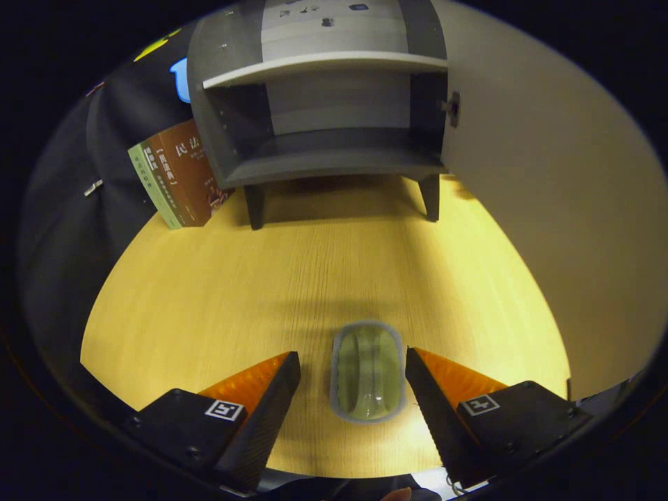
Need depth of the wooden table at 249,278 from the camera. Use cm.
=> around 34.0 cm
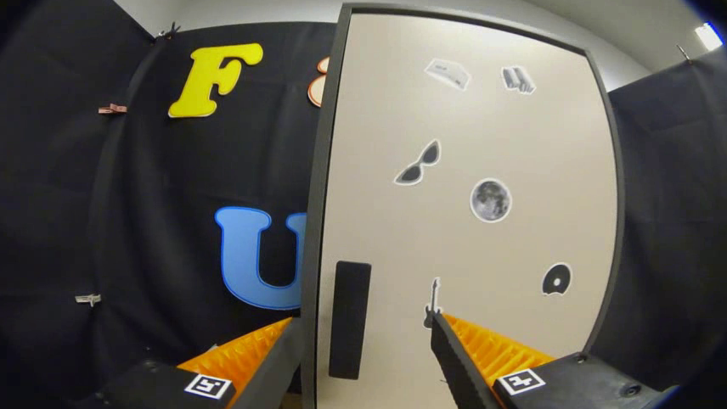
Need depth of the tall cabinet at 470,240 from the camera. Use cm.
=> around 25.1 cm
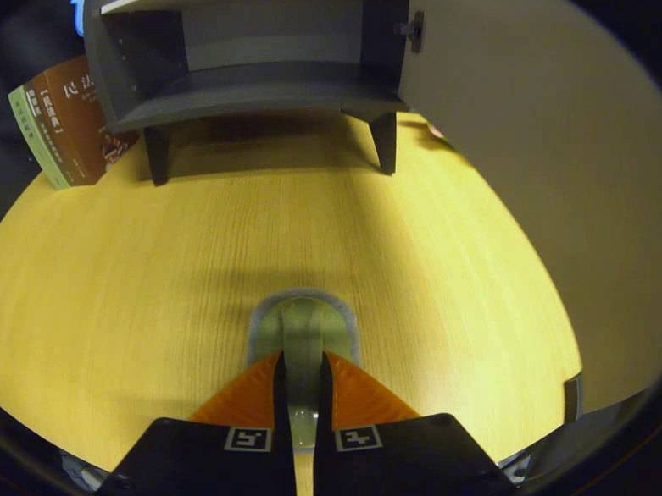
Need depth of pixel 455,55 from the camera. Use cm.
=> around 15.7 cm
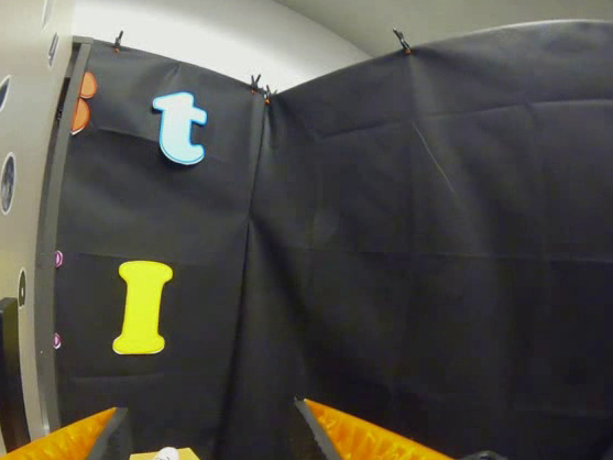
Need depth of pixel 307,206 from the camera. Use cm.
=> around 129.7 cm
